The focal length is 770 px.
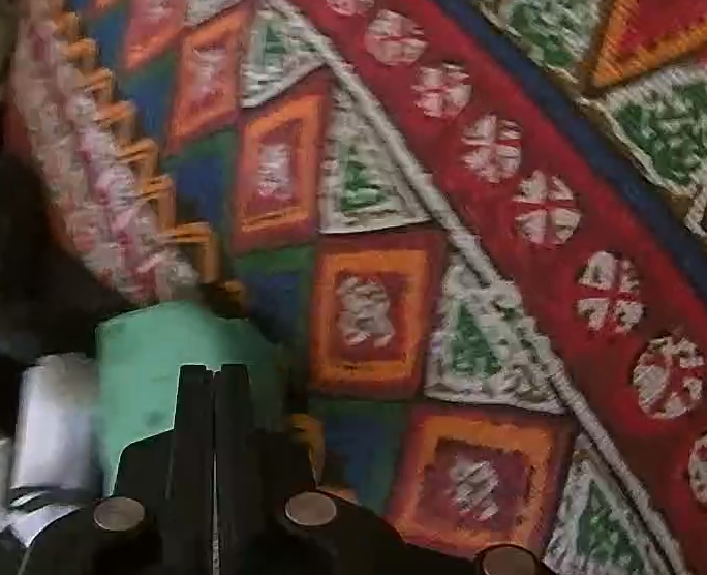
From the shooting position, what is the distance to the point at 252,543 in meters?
0.076

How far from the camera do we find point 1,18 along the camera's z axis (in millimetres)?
341

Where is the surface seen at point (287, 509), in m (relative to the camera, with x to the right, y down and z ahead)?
(-0.007, 0.024, 0.078)

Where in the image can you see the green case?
(163, 361)

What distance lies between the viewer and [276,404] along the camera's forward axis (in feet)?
0.519

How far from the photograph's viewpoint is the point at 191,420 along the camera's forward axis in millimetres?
95

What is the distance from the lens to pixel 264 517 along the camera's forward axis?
80 millimetres

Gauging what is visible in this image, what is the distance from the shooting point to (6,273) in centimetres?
28.7

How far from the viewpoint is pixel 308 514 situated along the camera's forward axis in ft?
0.253

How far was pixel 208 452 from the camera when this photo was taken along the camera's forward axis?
90mm
